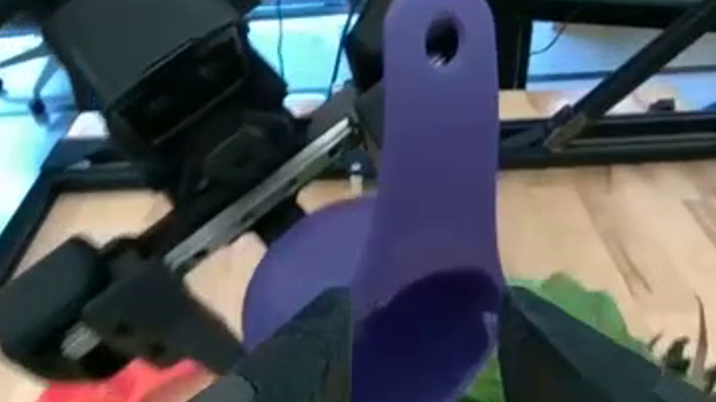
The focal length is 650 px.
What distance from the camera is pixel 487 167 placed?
0.137 metres

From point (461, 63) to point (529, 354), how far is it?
2.59 inches

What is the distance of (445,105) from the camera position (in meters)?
0.133

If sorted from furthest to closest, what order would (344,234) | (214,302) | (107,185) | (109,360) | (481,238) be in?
(107,185)
(214,302)
(109,360)
(344,234)
(481,238)

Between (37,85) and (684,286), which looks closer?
(684,286)

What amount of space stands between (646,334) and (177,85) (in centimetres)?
42.7

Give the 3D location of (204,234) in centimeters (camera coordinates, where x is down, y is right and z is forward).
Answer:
(1.2, -5.5, 23.2)

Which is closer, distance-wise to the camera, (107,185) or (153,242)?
(153,242)

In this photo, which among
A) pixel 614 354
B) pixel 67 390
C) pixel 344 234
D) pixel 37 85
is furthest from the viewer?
pixel 37 85

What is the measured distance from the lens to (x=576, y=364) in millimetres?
76

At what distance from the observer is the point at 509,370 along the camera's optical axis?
9.8 centimetres

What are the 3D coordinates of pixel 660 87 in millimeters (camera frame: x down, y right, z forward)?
(-141, 376, 802)

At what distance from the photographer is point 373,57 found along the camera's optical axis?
230 mm

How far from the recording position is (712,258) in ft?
1.852

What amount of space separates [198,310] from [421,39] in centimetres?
12.2

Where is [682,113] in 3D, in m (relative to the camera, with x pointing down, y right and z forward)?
(-0.099, 0.365, 0.726)

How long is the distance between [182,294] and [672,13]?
0.908m

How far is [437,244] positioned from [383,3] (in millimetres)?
455

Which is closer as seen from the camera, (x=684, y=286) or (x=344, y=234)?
(x=344, y=234)

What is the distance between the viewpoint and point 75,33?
7.51 inches

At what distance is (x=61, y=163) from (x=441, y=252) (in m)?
0.643

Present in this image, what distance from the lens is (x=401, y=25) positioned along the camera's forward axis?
130 millimetres

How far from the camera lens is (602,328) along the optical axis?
0.943ft
